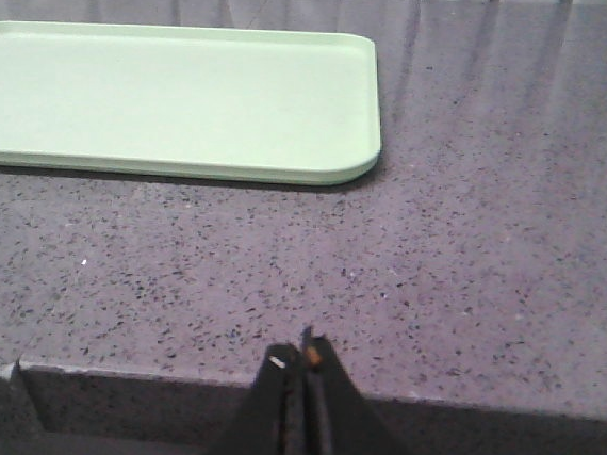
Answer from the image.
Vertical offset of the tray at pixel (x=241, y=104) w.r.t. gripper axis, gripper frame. Moving 0.030 m up aligns it.
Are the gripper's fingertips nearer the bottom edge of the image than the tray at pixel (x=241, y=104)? Yes.
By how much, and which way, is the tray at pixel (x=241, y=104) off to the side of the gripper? Maybe 0.039 m to the left.
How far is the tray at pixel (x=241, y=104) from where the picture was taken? It's 0.363 m away.
